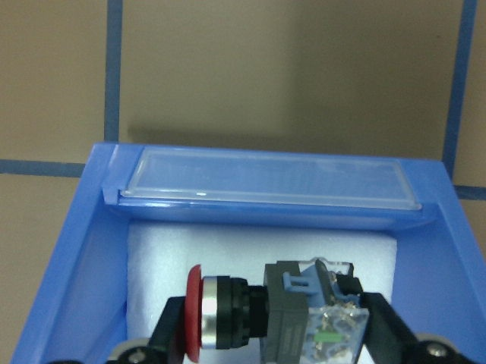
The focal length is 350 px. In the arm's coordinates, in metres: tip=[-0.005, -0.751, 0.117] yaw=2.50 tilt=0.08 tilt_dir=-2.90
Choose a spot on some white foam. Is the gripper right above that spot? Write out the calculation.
White foam: pixel (164, 249)
Going straight down, the gripper lands at: (272, 309)
Gap right in the image: about -0.064 m
Gap up in the image: about 0.009 m
Image right, in the arm's axes = (cos(yaw), sin(yaw)) = (cos(2.50), sin(2.50)) = (-0.801, 0.598)
Image up, in the arm's axes = (-sin(yaw), cos(yaw)) = (-0.598, -0.801)
Move = gap right * image right + gap up * image up = -0.064 * (-0.801, 0.598) + 0.009 * (-0.598, -0.801) = (0.046, -0.045) m
New position = tip + move = (-0.005, -0.751) + (0.046, -0.045) = (0.041, -0.796) m
Distance to move = sqrt(0.046^2 + (-0.045)^2) = 0.064 m
Lined up (within 0.02 m)? 0.064 >= 0.02, so no
